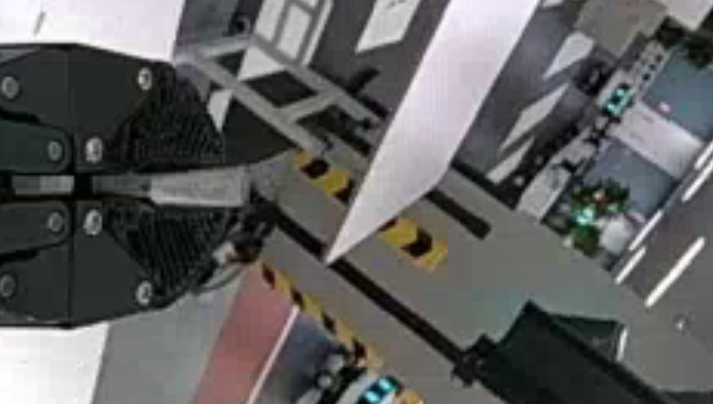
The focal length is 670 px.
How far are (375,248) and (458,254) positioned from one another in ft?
1.20

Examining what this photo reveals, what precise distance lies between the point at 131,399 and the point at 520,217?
6.808 feet

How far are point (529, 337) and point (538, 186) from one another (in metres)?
8.67

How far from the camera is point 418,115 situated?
142.0 centimetres

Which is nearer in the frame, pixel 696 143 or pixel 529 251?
pixel 529 251

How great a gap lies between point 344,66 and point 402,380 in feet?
4.62

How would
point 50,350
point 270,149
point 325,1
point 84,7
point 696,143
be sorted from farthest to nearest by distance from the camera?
1. point 696,143
2. point 270,149
3. point 325,1
4. point 50,350
5. point 84,7

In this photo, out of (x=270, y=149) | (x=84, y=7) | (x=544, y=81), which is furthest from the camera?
(x=544, y=81)

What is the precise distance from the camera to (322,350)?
631.1cm

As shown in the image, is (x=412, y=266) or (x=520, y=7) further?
(x=412, y=266)

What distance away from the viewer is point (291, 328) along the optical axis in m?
5.08

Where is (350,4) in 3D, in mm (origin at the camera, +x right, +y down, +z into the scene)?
(-16, -736, 2489)

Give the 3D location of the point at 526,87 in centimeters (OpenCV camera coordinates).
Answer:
(171.2, -115.0, 655.2)

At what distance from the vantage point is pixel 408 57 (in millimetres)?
3326

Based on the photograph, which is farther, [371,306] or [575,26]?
[575,26]

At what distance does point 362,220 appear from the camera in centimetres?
158.6

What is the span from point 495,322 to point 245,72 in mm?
1386

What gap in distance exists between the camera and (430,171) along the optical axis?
5.928ft

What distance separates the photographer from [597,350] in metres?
1.83

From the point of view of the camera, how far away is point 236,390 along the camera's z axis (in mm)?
4888

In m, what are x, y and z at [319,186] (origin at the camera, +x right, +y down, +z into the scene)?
(-0.150, -0.069, 2.955)

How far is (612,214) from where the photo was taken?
37.228ft

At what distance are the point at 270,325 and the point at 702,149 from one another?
11903mm
